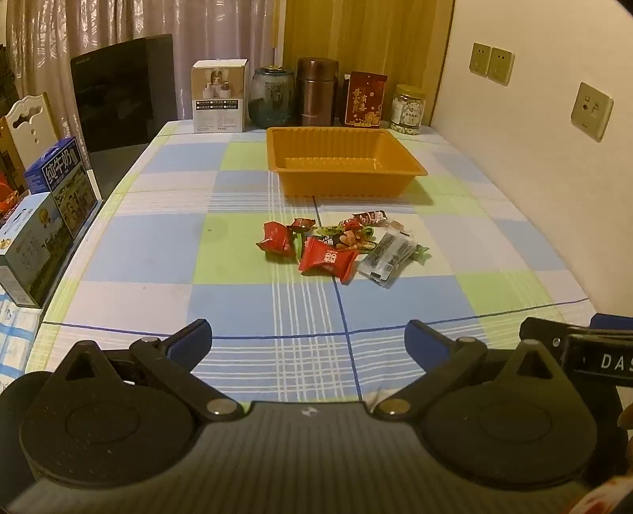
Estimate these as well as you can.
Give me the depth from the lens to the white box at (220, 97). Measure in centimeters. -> approximately 63.6cm
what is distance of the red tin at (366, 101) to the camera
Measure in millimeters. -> approximately 726mm
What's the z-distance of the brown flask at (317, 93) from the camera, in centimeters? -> approximately 69.4cm
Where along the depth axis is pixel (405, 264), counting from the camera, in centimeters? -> approximately 39.1cm
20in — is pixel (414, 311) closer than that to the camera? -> yes
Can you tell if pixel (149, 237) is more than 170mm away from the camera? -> yes
